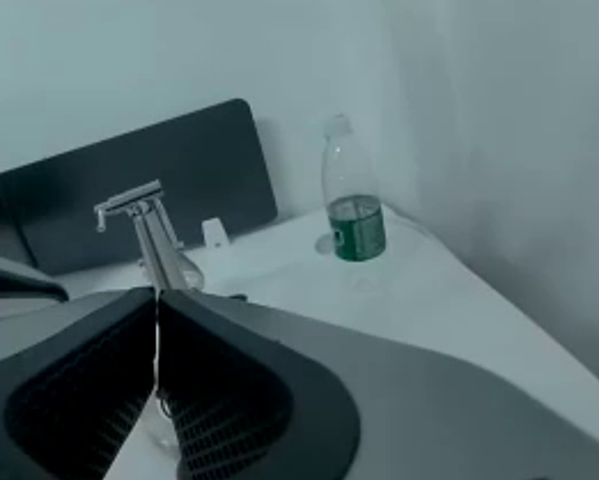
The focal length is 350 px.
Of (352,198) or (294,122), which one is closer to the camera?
(352,198)

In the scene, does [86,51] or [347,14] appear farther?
[347,14]

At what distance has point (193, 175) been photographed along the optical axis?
56.2 cm

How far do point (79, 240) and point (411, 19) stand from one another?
0.676 meters

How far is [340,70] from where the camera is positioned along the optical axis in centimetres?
60.5

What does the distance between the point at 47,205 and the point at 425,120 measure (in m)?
0.664

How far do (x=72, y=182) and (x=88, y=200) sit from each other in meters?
0.043

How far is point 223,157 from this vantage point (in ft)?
1.852

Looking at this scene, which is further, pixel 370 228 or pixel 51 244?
pixel 51 244

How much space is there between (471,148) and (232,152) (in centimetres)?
37.9

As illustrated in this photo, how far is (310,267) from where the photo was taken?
0.550 meters

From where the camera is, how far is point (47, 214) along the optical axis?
509mm

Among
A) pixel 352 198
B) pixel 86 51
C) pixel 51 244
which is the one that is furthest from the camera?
pixel 51 244

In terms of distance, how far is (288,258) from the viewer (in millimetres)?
580

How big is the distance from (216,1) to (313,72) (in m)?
0.215

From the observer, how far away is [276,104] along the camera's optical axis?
59.6 cm

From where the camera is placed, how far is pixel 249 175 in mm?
594

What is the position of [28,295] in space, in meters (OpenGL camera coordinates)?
(-0.150, -0.044, -0.169)

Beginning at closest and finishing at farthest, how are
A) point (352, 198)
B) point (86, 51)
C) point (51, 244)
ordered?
point (352, 198) → point (86, 51) → point (51, 244)

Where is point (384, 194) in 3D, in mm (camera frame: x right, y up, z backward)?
(162, 81, -701)

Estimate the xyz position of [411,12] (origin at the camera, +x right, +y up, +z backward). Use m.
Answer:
(0.201, 0.328, -0.489)

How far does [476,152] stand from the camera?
1.793 ft

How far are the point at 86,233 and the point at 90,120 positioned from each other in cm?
20.7
